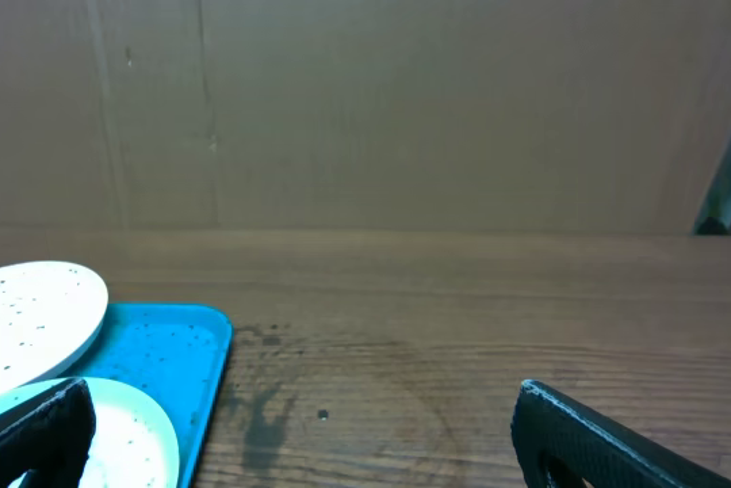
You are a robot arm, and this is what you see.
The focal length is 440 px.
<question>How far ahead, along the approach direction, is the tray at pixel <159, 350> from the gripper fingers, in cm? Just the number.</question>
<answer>24.3</answer>
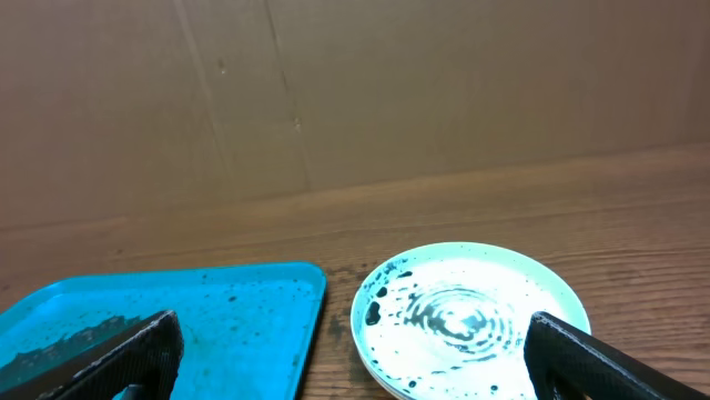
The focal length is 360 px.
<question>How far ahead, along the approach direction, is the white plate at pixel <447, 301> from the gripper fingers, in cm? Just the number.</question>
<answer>18.8</answer>
